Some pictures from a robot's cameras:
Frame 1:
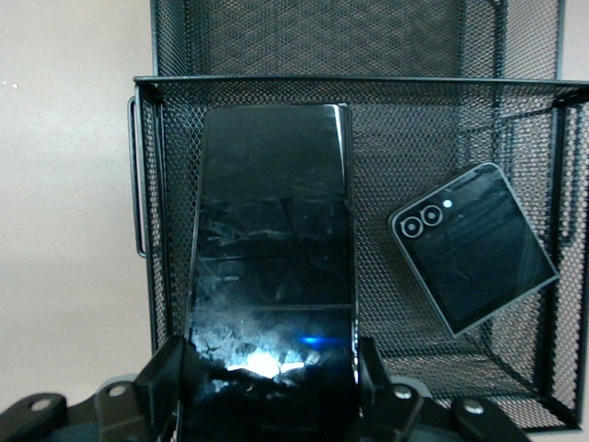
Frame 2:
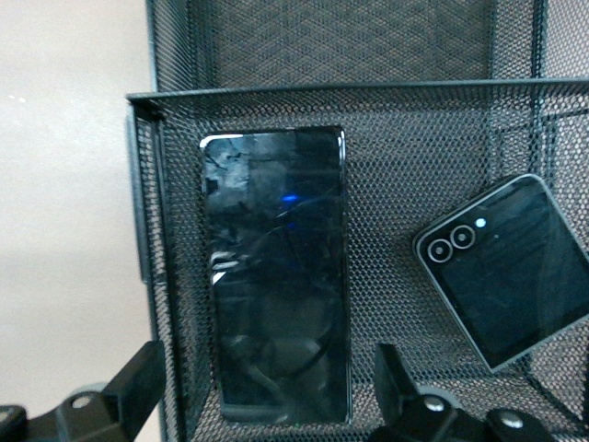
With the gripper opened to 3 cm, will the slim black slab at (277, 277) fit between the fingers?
no
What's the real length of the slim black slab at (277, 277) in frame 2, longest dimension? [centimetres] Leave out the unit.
16.2
